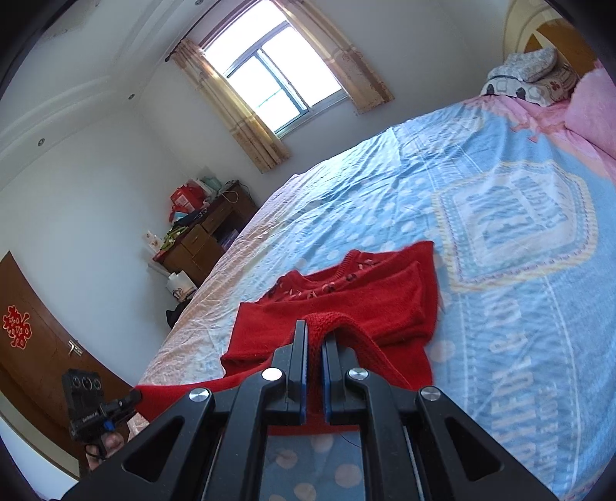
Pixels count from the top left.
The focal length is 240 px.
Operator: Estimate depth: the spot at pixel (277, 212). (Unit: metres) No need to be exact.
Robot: The spot at pixel (277, 212) sits about 1.06 m away.
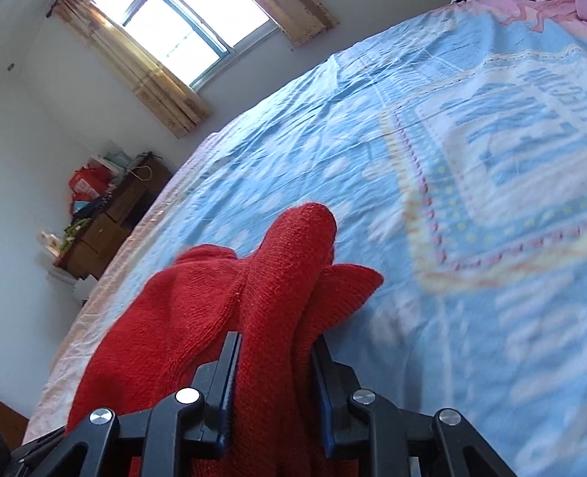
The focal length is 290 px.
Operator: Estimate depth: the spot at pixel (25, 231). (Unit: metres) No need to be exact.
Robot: The spot at pixel (25, 231) sits about 1.52 m away.
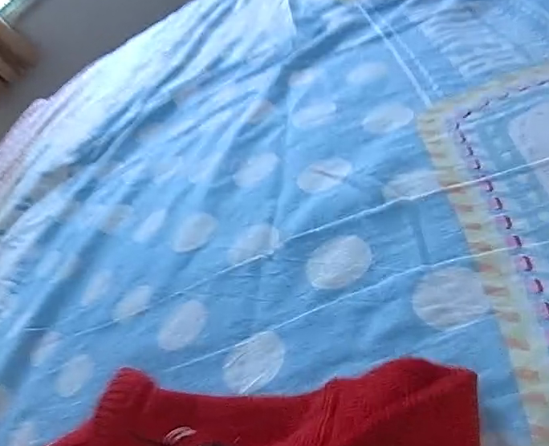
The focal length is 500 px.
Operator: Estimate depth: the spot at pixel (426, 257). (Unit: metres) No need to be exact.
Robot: The spot at pixel (426, 257) sits about 0.20 m away.
